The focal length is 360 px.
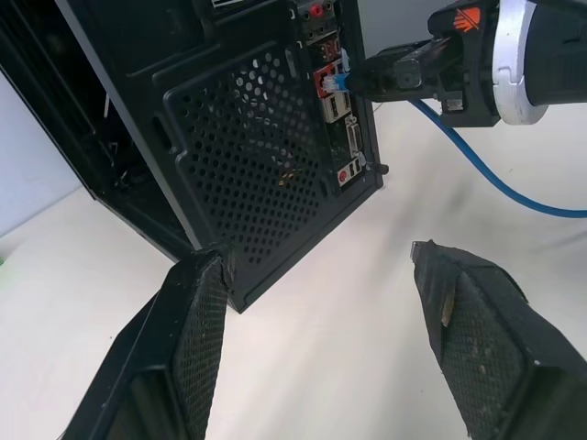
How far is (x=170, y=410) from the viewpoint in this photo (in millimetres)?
62

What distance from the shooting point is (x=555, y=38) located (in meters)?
0.150

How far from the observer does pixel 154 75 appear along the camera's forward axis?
0.611 feet

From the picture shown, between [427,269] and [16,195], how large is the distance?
55.4 cm

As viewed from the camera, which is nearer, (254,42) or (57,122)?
(254,42)

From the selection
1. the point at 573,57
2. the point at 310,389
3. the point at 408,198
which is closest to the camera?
the point at 573,57

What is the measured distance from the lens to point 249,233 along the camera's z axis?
0.261 m

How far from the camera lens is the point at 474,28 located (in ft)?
0.552

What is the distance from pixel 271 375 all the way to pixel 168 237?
0.617 ft

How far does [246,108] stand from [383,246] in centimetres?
15.7

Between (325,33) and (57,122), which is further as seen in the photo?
(57,122)

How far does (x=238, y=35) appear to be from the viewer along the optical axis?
0.211m

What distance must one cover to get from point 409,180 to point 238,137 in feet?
0.661

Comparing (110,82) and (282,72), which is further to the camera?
(282,72)

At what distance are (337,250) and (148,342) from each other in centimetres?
25.7

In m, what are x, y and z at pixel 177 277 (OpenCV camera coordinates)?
(-0.025, 0.012, 0.077)

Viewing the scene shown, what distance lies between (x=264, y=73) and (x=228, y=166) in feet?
0.210

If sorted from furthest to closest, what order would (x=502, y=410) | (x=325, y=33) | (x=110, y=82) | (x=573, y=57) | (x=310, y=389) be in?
(x=325, y=33)
(x=310, y=389)
(x=110, y=82)
(x=573, y=57)
(x=502, y=410)

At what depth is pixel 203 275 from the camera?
0.258 feet

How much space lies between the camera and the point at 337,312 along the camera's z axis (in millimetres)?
261

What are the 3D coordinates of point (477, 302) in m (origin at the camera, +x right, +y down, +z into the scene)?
(0.035, 0.015, 0.069)

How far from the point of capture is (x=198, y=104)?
0.208 metres

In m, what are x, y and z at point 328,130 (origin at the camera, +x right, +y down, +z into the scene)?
(0.029, -0.073, 0.291)
